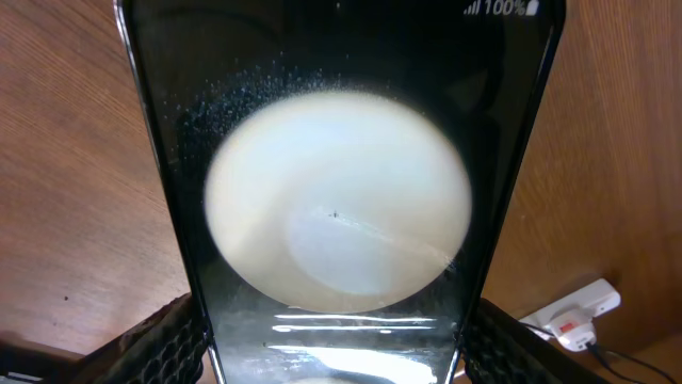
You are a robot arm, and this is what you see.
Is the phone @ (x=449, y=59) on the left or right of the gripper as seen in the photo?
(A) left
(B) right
B

